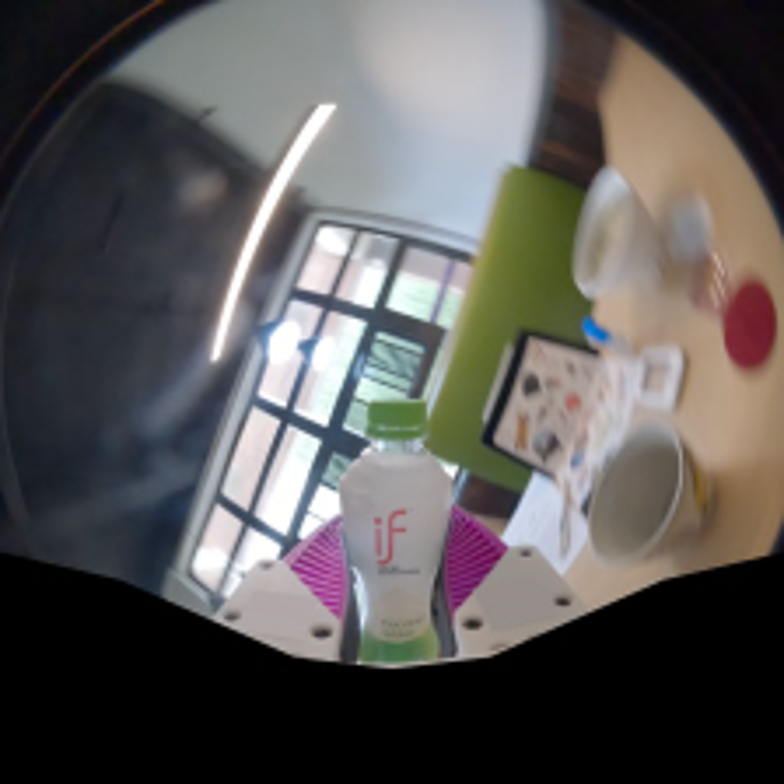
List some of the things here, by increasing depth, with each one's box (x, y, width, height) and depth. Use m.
blue plastic object: [581, 315, 31, 31], 0.357 m
white paper sheet: [500, 472, 88, 102], 0.460 m
tablet: [483, 332, 119, 144], 0.526 m
green bench: [427, 168, 165, 326], 1.026 m

